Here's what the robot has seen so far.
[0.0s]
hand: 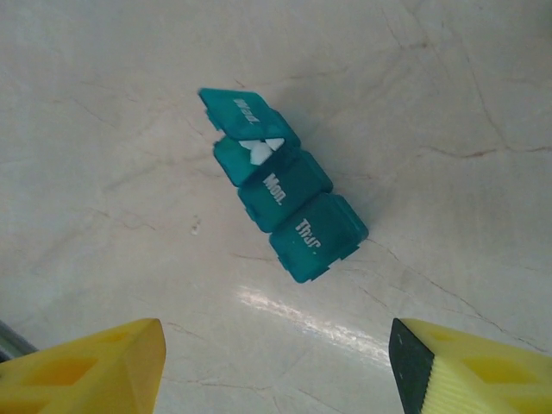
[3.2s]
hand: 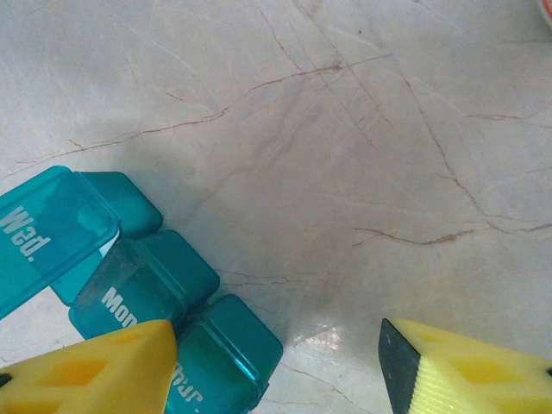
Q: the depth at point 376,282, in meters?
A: 0.095 meters
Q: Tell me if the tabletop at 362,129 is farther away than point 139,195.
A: Nope
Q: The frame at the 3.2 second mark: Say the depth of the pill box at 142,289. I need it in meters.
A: 0.095 meters
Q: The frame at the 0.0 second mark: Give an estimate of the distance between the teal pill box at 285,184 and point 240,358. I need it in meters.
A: 0.114 meters
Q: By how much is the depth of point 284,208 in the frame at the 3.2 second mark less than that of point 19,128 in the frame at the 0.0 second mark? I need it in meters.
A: 0.210 meters
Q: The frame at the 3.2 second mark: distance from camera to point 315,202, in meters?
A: 0.098 meters
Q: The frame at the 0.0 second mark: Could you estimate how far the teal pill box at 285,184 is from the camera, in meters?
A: 0.160 meters
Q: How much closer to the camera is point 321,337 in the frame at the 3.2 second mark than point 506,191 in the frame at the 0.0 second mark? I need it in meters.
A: 0.036 meters
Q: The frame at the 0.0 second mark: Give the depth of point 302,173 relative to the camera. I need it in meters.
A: 0.156 meters
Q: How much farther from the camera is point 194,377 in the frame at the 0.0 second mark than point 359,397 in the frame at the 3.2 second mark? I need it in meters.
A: 0.122 meters
